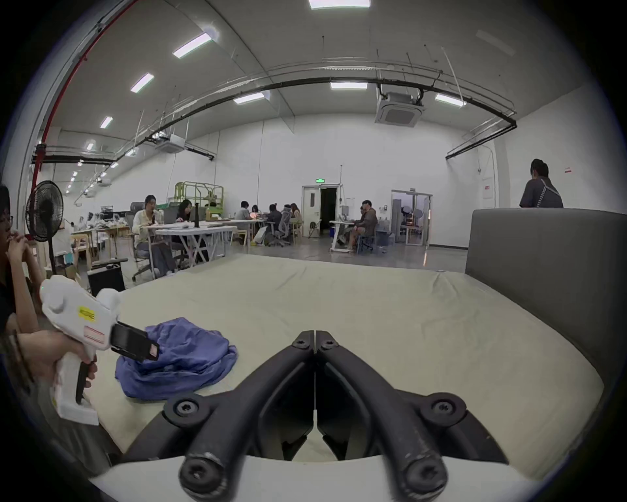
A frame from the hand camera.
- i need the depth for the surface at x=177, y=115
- I'd estimate 15.1ft.
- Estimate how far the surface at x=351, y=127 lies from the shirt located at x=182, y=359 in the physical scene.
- 26.5ft
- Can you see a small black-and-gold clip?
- no
